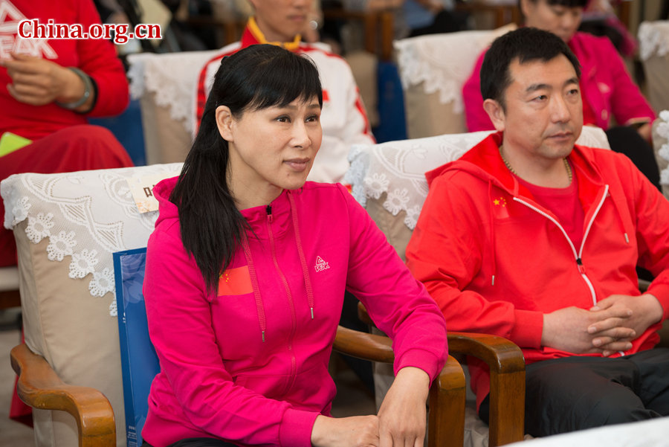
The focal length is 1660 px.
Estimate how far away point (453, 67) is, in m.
4.088
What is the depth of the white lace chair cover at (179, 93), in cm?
382.0
